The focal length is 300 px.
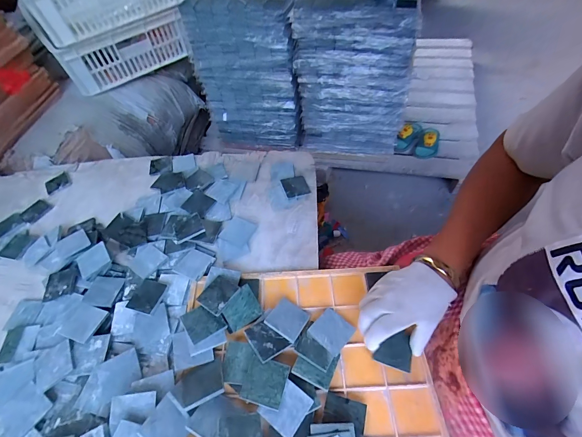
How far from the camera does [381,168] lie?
1.230 metres

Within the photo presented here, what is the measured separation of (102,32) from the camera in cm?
82.8

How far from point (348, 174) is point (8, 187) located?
1.065 metres

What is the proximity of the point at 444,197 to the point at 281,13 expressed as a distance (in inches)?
33.84

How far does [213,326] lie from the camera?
0.405m

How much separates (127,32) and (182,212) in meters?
0.709

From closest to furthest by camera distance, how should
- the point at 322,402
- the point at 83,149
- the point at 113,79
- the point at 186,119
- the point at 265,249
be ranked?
the point at 322,402 → the point at 265,249 → the point at 83,149 → the point at 113,79 → the point at 186,119

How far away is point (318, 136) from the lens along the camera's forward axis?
1234mm

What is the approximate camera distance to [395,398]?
0.366m

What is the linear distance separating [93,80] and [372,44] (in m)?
0.862

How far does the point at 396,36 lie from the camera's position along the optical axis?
2.703ft

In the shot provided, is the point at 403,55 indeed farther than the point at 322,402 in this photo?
Yes

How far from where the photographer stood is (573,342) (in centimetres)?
20.4

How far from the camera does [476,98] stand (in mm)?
1305

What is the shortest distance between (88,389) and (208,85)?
980 mm

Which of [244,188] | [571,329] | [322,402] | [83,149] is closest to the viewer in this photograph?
[571,329]

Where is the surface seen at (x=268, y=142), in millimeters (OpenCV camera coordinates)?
(-96, -327, 1278)

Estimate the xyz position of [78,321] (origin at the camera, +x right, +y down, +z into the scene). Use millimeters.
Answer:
(-311, 150, 432)

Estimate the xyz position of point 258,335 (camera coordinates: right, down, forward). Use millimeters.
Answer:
(-43, 154, 389)

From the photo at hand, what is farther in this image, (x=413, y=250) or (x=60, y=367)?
(x=413, y=250)

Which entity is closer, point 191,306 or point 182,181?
point 191,306

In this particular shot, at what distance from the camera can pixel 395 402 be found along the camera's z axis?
0.364 meters

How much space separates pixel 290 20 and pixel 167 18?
38.5 cm
